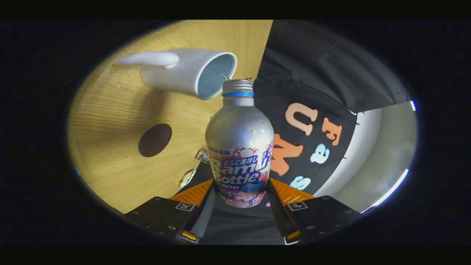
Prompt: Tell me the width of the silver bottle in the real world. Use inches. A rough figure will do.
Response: roughly 2 inches

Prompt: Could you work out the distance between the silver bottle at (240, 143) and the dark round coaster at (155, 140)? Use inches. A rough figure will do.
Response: Around 8 inches.

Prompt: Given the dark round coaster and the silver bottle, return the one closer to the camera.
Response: The silver bottle sits closer.

